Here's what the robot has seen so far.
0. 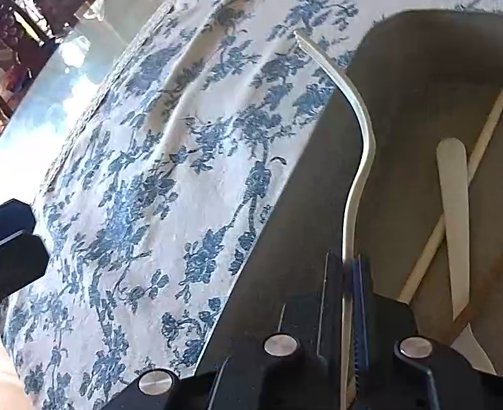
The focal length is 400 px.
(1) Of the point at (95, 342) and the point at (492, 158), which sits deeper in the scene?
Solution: The point at (95, 342)
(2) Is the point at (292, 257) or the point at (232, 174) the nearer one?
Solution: The point at (292, 257)
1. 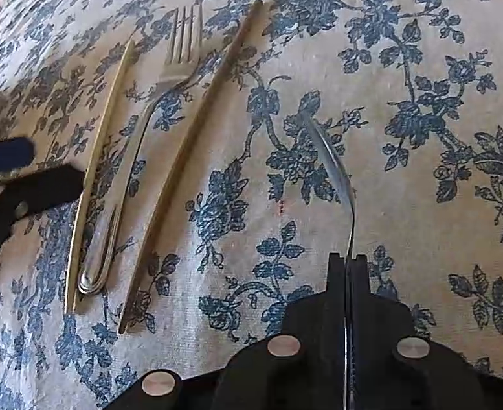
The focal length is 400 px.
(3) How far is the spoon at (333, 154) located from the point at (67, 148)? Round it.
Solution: 18 cm
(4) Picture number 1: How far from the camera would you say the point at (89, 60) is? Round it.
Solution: 29 cm
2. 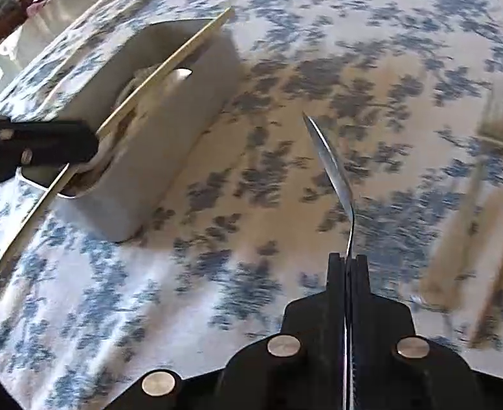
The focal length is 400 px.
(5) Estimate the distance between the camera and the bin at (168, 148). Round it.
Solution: 29 cm
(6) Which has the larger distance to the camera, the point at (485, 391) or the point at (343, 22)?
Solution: The point at (343, 22)
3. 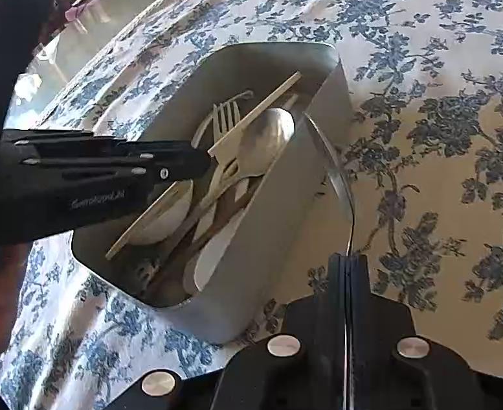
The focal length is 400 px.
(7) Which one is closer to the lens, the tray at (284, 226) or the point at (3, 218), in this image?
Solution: The point at (3, 218)
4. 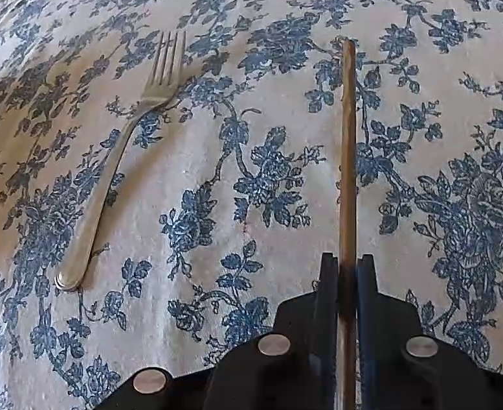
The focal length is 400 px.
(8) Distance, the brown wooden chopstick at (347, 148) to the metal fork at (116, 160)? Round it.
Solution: 14 cm
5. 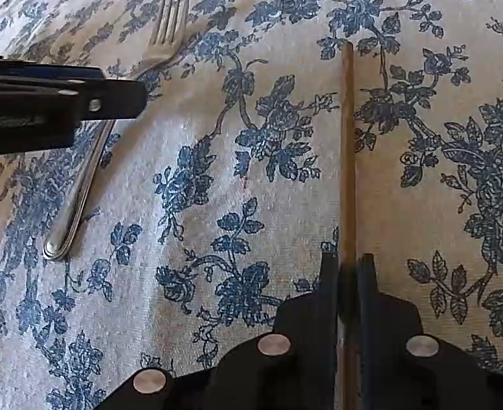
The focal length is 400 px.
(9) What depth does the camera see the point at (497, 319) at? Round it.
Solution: 11 cm
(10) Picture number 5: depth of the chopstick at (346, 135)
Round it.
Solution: 16 cm
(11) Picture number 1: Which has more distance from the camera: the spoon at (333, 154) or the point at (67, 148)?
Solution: The point at (67, 148)
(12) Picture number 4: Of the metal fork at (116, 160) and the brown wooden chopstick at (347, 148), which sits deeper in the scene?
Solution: The metal fork
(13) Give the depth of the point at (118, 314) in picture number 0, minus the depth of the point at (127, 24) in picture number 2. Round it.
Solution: -29 cm
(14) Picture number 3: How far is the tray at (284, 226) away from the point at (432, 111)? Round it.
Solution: 14 cm
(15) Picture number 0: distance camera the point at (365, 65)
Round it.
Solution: 17 cm
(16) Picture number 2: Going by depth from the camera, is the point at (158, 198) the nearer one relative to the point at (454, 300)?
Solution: No
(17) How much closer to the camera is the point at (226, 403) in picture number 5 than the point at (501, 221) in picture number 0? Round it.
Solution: 8 cm
